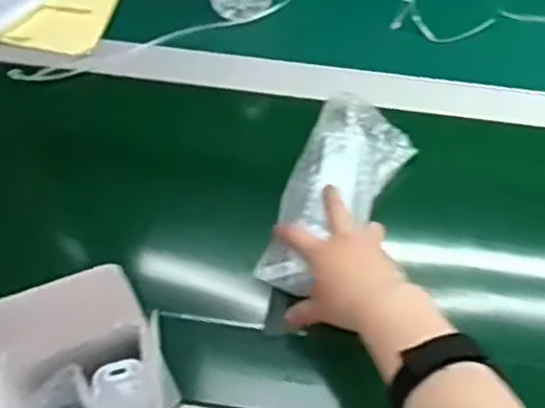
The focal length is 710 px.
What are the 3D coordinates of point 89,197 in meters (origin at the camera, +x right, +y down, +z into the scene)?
(-0.265, -0.013, 1.061)

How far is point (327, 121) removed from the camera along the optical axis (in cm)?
65.8

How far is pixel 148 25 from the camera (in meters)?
0.77

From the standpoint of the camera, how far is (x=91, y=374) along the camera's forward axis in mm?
422

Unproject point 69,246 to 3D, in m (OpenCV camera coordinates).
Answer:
(-0.295, 0.058, 1.077)

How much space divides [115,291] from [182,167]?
776 mm

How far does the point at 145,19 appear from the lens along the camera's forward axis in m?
0.77

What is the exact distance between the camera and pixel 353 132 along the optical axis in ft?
2.08

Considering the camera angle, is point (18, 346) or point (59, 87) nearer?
point (18, 346)

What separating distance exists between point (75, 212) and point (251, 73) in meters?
0.42

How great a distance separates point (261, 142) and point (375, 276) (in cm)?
74.2

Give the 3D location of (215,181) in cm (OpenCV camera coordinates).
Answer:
(-9.3, -4.1, 119.3)

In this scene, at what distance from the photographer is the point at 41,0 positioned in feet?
2.51

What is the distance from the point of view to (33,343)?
1.277 ft

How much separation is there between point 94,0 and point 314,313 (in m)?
0.45

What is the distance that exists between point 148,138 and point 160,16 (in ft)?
1.08

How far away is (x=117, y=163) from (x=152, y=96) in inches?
4.42

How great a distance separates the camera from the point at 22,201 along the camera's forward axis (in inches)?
38.87

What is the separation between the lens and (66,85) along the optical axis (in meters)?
0.94
